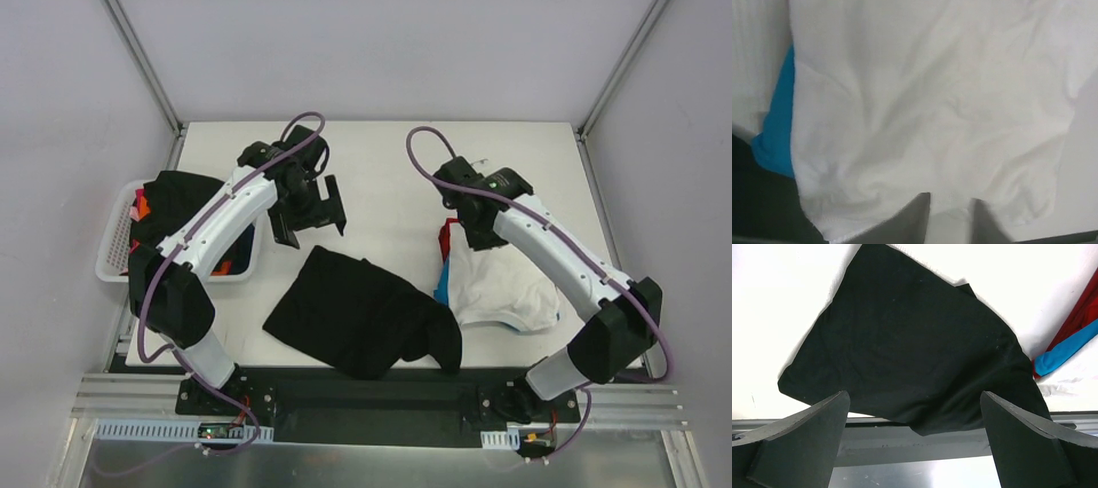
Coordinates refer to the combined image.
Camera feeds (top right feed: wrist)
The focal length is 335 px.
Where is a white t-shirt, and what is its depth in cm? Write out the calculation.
Location: (934, 98)
Edge pixels: (793, 99), (1074, 99)
Apparent size = 1074 - 793 = 281 px
Real size ≈ 20.4 cm
Depth = focal length · real size / apparent size = 335 · 20.4 / 281 = 24.3 cm
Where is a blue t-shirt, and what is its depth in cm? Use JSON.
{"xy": [775, 137], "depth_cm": 24.0}
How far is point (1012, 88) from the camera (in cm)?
22.9
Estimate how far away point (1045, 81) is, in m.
0.236
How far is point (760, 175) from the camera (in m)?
0.267
